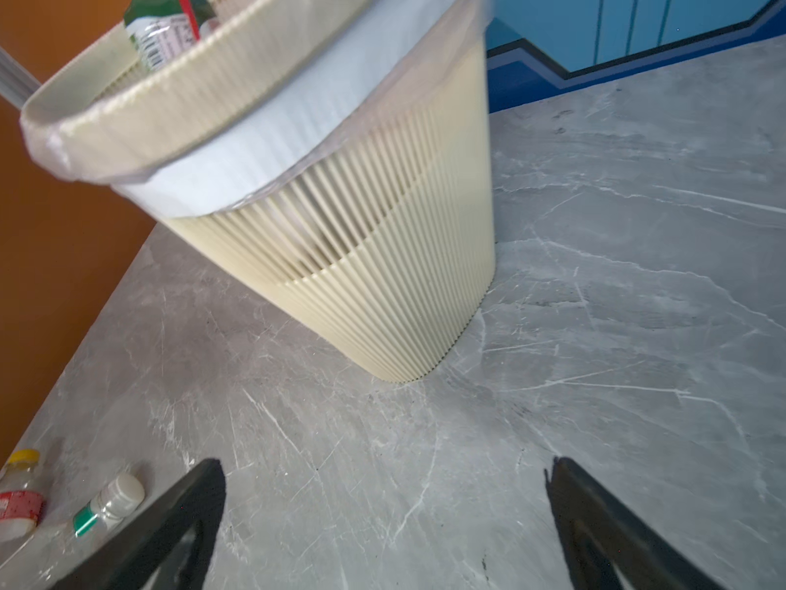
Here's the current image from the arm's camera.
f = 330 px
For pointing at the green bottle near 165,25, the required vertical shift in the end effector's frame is up.
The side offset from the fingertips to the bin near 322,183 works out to 2.5 cm to the left.
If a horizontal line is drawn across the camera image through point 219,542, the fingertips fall above it.
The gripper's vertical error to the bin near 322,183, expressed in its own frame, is 6.0 cm up.
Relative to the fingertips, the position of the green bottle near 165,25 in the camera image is higher.
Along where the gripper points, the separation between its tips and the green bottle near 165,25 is 20.7 cm.
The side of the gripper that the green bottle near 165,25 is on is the left.
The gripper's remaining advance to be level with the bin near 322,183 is 8.8 cm.
